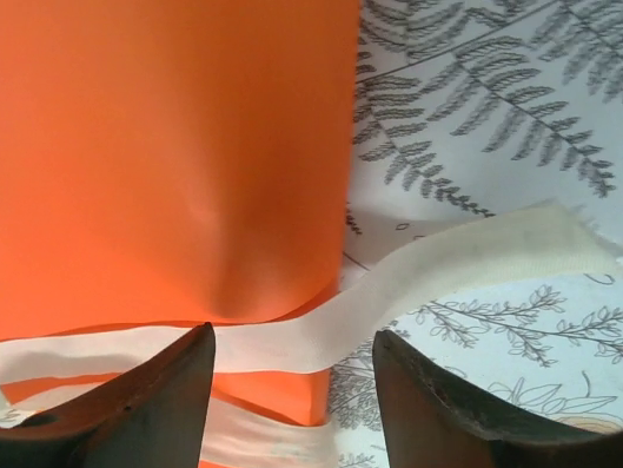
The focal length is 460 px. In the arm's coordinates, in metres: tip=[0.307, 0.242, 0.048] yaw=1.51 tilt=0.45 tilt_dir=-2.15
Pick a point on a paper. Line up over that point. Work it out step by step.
Paper: pixel (131, 150)
Spot straight below the gripper: (301, 324)
Gap right in the picture ≈ -0.051 m
Gap up in the picture ≈ 0.054 m
Picture right, in the arm's axes = (cos(yaw), sin(yaw)) = (cos(1.51), sin(1.51)) = (0.061, 0.998)
Picture up, in the arm's axes = (-sin(yaw), cos(yaw)) = (-0.998, 0.061)
Move = gap right * picture right + gap up * picture up = -0.051 * (0.061, 0.998) + 0.054 * (-0.998, 0.061) = (-0.057, -0.048) m
New position = tip + move = (0.307, 0.242) + (-0.057, -0.048) = (0.250, 0.194) m
Length of the move = sqrt((-0.057)^2 + (-0.048)^2) = 0.075 m
Already lined up (within 0.02 m)? 0.075 >= 0.02, so no
